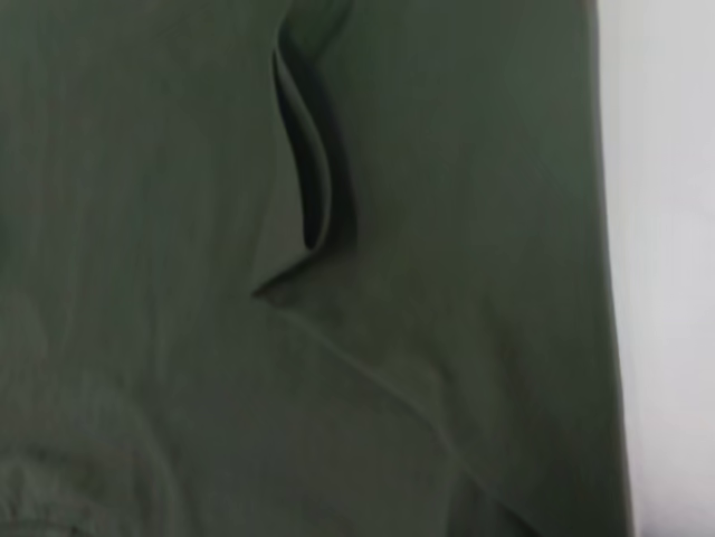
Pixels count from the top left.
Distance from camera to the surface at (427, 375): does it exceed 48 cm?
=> No.
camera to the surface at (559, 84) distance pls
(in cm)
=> 21.4 cm.
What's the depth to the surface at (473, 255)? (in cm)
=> 21.9 cm.
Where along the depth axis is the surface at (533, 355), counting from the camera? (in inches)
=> 8.1 in.
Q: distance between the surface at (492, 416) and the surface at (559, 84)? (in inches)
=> 4.2 in.
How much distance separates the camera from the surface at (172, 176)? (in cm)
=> 30.2 cm.
